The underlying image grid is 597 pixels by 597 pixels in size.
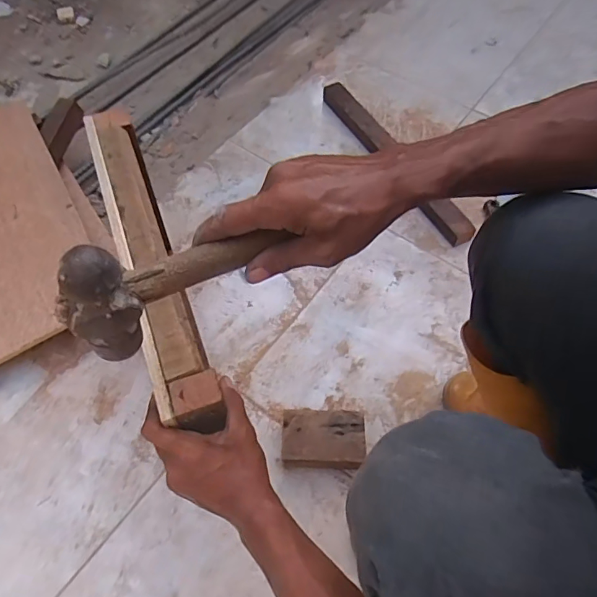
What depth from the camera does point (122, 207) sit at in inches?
19.19

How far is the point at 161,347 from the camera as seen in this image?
1.329 ft

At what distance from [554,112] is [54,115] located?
0.847 metres

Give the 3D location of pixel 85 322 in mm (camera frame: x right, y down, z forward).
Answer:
(-130, 15, 279)

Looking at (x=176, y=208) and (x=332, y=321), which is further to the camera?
(x=176, y=208)

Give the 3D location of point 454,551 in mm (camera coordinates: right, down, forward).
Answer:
(74, 120, 217)

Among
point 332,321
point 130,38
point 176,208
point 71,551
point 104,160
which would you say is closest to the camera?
point 104,160

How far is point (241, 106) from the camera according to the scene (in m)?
1.018

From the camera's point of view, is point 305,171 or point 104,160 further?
point 104,160

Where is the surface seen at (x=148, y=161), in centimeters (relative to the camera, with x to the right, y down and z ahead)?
(-30.3, -27.6, 92.3)

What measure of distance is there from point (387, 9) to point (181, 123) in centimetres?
66.5

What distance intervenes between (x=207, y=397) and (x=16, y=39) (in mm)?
1223

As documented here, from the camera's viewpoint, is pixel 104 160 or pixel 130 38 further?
pixel 130 38

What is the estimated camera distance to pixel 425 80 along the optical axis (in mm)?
1063

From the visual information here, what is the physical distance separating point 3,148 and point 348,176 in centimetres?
77.4

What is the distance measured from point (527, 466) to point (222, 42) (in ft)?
3.965

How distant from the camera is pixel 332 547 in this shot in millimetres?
590

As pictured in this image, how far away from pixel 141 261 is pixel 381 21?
3.448ft

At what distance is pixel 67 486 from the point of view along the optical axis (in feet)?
2.057

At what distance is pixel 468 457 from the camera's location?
229mm

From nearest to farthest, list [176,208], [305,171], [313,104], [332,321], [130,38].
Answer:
[305,171] < [332,321] < [176,208] < [313,104] < [130,38]

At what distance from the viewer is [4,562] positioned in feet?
1.928

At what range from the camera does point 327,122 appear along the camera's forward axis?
98.5cm
